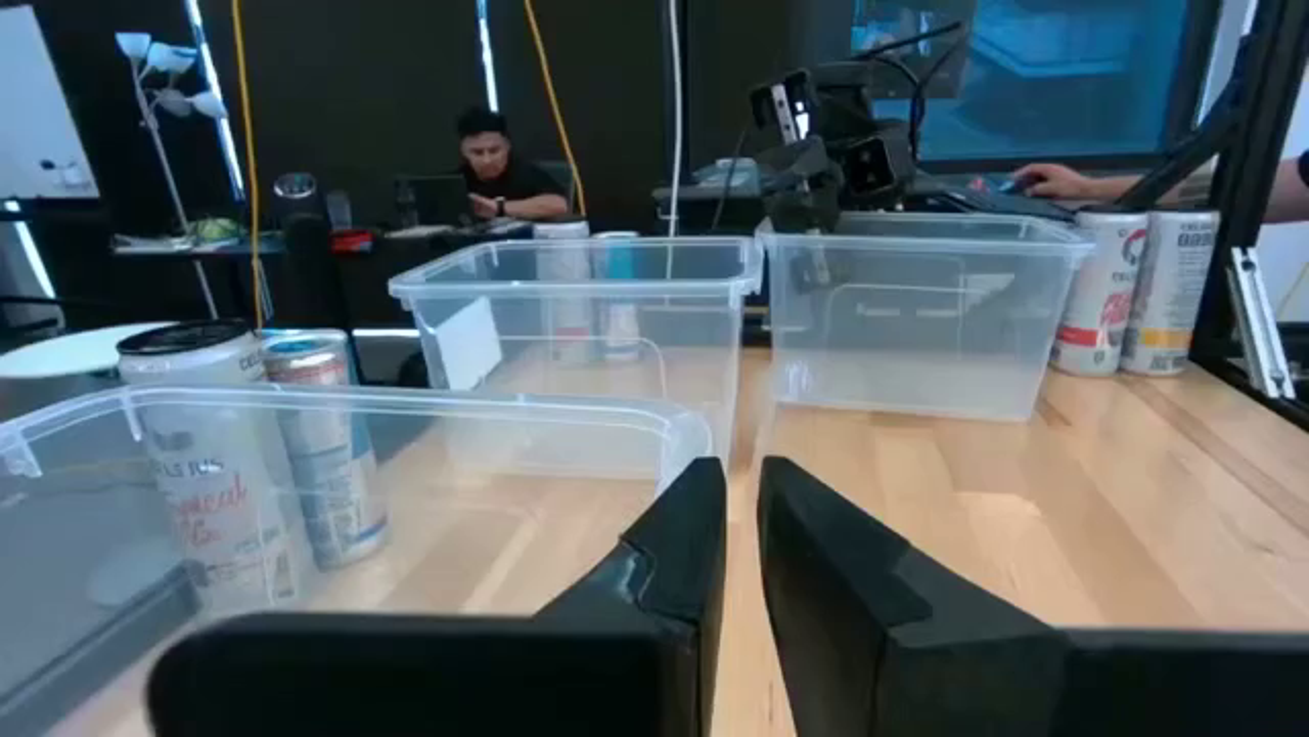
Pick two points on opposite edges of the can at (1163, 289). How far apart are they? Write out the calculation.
Physical span ≈ 5.9 cm
Edges: (1138, 284), (1200, 297)
Span in pixels = √((1200 − 1138)² + (297 − 284)²) = 63 px
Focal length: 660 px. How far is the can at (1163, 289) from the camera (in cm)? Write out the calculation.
Depth = focal length × physical span / span in pixels = 660 × 5.9 / 63 = 61.8 cm
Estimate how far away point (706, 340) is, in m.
0.449
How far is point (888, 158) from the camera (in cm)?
54.3
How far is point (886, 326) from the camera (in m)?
0.555
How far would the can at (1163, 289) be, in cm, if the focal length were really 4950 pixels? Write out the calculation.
Depth = focal length × physical span / span in pixels = 4950 × 5.9 / 63 = 463.6 cm
